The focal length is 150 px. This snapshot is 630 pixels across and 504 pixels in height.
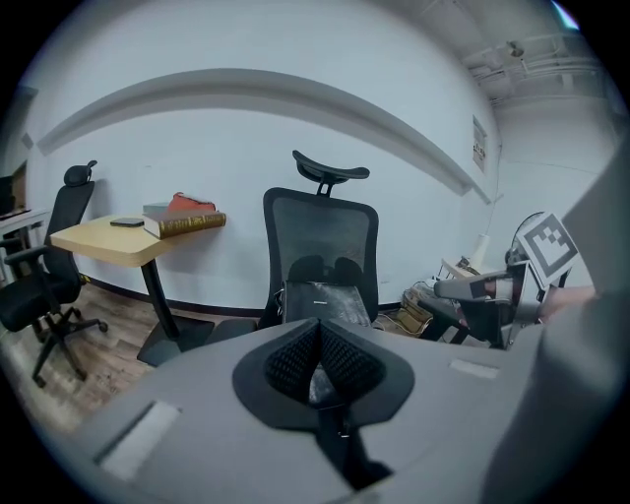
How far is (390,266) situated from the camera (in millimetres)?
1108

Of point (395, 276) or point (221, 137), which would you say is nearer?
point (221, 137)

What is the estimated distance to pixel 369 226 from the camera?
65.4 cm

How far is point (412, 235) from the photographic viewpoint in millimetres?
1071

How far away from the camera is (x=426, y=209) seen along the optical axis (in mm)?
1026

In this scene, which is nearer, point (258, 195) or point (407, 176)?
point (258, 195)

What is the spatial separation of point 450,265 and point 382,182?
2.115 feet

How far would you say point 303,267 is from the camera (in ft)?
1.692

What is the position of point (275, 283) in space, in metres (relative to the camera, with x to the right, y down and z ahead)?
(-0.136, 0.109, 0.475)

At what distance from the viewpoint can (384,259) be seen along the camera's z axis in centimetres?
106.8

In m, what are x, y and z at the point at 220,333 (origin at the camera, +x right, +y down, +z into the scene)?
(-0.161, 0.141, 0.207)

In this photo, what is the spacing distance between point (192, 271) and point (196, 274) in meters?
0.030

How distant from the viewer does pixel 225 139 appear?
0.581 meters

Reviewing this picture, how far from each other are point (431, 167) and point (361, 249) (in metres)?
1.019

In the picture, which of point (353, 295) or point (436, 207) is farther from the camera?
point (436, 207)

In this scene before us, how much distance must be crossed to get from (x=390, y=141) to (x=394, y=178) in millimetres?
252

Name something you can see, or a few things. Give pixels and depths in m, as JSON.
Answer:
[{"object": "bag", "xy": [324, 301], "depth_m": 0.390}]

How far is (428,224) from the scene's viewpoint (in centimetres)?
108.5
